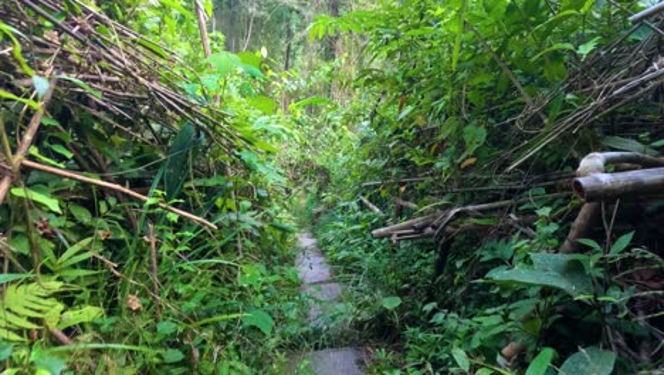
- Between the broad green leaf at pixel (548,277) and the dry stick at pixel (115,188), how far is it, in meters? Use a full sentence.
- The 3D distance between the dry stick at pixel (115,188) and the broad green leaf at pixel (548,277) comes to 1.36 metres.
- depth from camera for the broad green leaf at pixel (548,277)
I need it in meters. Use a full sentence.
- Relative to the camera, the broad green leaf at pixel (548,277) sits at a depth of 1.55 metres.
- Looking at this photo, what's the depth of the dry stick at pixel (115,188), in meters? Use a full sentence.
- The dry stick at pixel (115,188) lies at roughly 1.81 metres from the camera.
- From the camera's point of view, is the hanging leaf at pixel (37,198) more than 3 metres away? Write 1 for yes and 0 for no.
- 0
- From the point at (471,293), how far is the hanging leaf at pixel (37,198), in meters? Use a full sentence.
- The 3D distance between the point at (471,293) and the hanging leaf at pixel (37,198) comes to 1.63 metres.
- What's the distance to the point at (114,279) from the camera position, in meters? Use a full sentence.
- The distance between the lens and the point at (114,279) is 1.96 metres.
